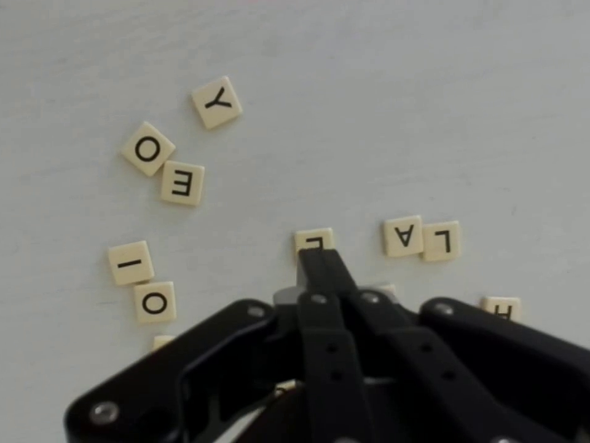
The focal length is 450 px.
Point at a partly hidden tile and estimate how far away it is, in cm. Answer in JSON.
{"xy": [314, 233], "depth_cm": 22.0}
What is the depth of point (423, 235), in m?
0.224
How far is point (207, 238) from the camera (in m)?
0.217
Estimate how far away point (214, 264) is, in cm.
21.9
